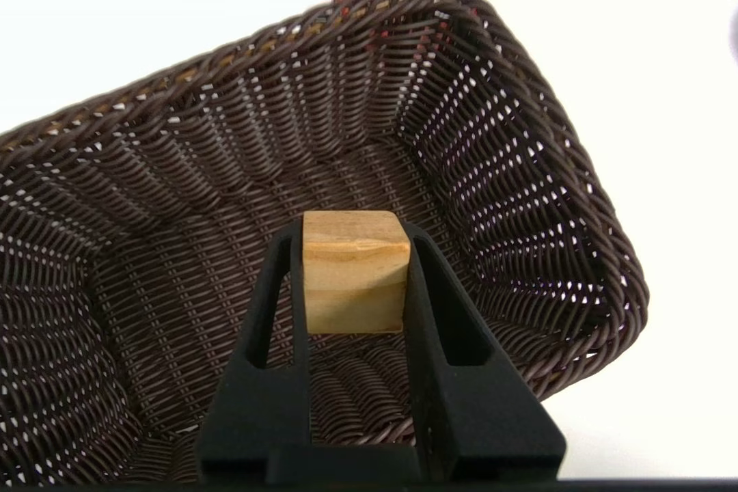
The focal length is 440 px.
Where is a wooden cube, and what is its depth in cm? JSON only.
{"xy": [356, 272], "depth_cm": 10.5}
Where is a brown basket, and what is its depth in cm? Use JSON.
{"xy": [593, 225], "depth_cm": 19.5}
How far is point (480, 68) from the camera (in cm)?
22.1
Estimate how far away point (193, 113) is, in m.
0.220
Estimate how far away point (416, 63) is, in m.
0.244
